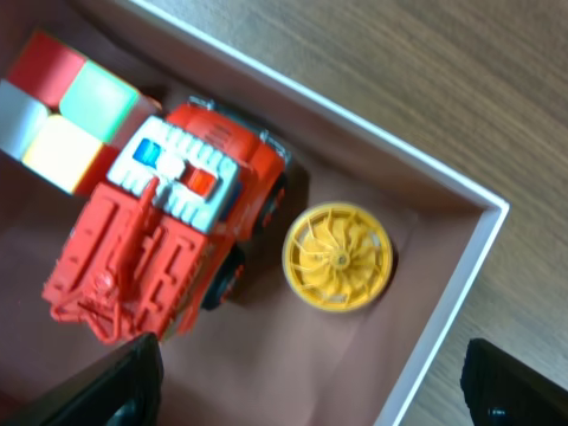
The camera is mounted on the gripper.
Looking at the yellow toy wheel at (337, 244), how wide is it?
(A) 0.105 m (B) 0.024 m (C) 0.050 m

(C)

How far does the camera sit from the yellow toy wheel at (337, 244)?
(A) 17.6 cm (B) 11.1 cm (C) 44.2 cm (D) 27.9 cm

(A)

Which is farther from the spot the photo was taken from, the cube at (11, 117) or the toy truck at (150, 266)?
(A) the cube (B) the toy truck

(A)

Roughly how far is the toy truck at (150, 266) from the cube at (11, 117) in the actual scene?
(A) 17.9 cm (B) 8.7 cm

(B)

